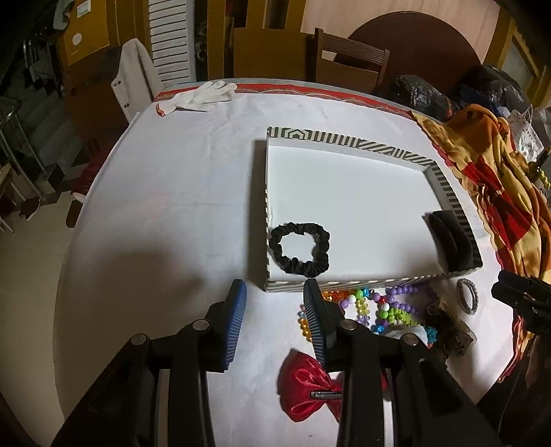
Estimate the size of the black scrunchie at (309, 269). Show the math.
Real span ~ 6.0 cm
Opposite edges: (271, 249), (327, 250)
Span in pixels = sqrt((327 - 271)**2 + (250 - 249)**2) = 56 px
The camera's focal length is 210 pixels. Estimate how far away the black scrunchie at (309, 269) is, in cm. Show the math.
Distance from the camera = focal length * real span / span in pixels = 210 * 6.0 / 56 = 22.5 cm
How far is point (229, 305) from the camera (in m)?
0.093
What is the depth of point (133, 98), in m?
0.613
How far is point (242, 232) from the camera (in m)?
0.230
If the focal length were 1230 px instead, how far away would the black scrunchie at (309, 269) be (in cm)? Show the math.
Distance from the camera = focal length * real span / span in pixels = 1230 * 6.0 / 56 = 131.8 cm
